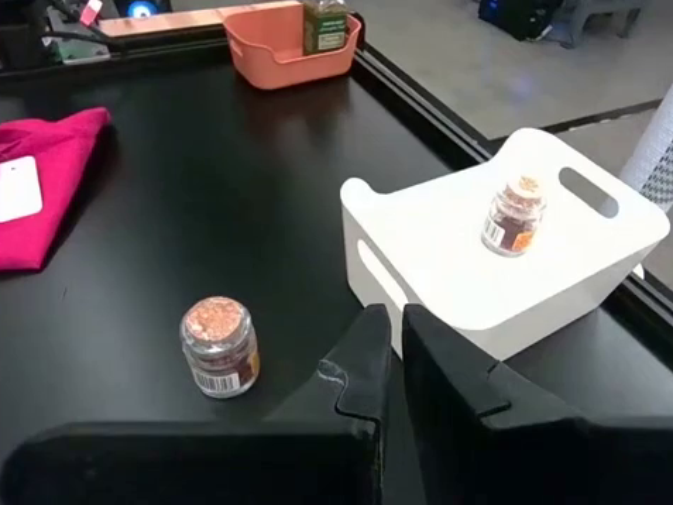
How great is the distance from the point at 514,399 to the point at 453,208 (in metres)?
0.315

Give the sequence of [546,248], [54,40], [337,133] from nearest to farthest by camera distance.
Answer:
[546,248] < [337,133] < [54,40]

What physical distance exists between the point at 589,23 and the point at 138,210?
12.468ft

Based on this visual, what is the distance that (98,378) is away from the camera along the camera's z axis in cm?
29.1

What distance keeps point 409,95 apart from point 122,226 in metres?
0.345

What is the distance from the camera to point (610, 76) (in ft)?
8.661

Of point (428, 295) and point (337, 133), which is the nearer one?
point (428, 295)

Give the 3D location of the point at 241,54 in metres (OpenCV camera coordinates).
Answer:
(-0.109, -0.231, 0.537)

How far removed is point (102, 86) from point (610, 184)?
0.548m

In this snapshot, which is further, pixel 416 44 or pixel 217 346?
pixel 416 44

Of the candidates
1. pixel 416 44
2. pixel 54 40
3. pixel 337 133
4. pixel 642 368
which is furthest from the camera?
pixel 416 44

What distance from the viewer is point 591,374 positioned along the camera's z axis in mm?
304

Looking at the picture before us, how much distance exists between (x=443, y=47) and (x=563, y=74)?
0.738m

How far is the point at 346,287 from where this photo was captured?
0.351 meters

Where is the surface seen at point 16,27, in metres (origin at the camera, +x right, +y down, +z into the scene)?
(-0.342, -0.241, 0.503)

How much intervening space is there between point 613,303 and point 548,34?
329.5 cm

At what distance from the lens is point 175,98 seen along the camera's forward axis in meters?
0.538

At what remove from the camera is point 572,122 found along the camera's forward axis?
2.238 m

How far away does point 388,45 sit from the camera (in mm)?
2787

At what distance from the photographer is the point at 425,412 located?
8.3 centimetres

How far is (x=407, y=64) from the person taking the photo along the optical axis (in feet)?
8.601

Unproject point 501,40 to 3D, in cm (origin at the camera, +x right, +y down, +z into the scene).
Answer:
(108.9, -140.1, 294.7)
